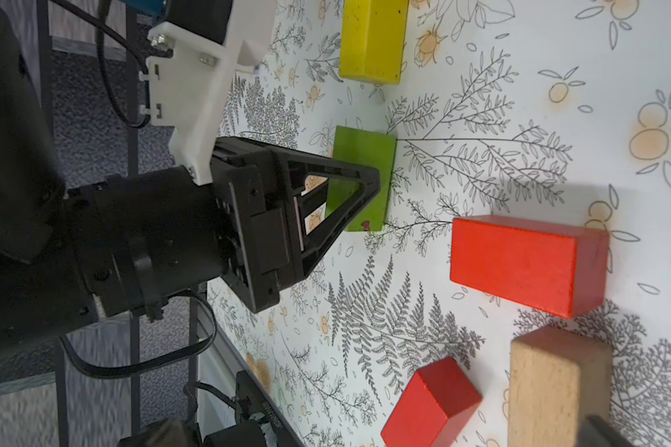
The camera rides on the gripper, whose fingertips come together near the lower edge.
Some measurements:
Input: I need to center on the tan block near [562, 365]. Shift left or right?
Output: right
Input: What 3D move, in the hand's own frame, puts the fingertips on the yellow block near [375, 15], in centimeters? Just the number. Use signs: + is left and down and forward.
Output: 0.2, -7.8, 19.9
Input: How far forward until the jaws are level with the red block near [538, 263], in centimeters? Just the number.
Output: 7.0
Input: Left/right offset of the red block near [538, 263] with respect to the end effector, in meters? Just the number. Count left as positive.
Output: -0.063
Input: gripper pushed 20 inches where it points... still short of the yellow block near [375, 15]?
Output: No
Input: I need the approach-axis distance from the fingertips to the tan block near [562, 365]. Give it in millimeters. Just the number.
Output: 49
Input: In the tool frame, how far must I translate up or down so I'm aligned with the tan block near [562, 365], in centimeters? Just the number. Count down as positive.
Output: 2.8
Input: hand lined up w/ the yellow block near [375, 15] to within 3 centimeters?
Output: No
